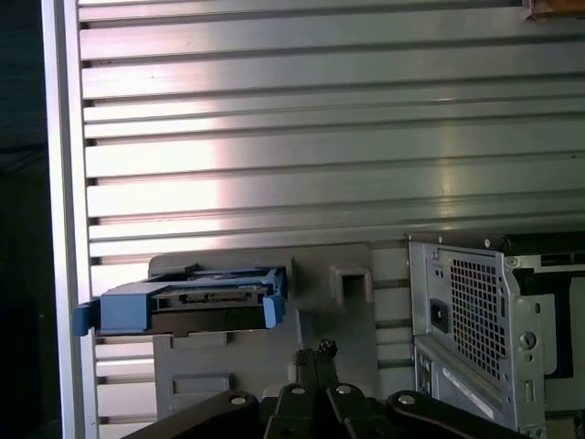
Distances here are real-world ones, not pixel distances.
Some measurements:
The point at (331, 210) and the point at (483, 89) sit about 19.8 cm from each other.
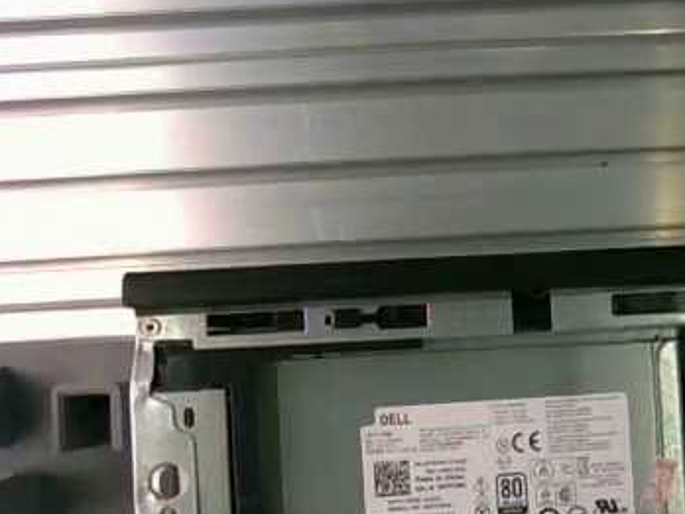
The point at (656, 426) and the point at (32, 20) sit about 35.2 cm from each other.
